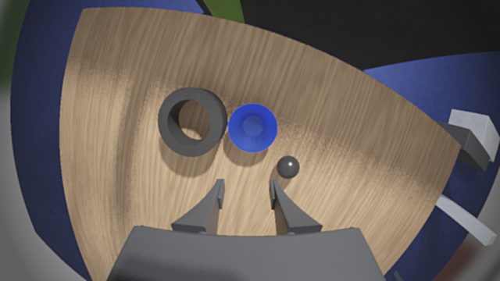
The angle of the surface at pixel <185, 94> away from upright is 90 degrees.
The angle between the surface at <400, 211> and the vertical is 90 degrees.
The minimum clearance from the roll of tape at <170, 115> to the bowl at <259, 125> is 5 millimeters.
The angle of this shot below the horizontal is 76 degrees.
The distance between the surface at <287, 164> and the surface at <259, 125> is 84 millimeters.
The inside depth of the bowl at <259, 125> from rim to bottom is 27 millimeters.
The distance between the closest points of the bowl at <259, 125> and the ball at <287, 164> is 33 millimeters.
